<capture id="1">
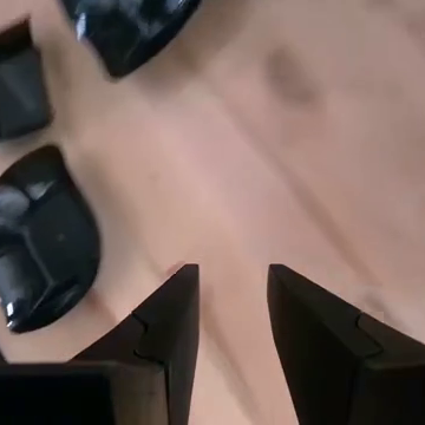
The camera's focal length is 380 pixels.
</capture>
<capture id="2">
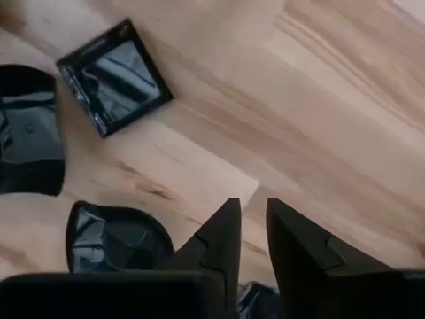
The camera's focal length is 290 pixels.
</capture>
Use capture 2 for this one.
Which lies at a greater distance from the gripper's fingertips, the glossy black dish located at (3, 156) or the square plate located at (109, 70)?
glossy black dish
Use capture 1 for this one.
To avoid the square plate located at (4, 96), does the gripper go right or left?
right
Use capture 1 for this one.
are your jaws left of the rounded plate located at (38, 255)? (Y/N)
N
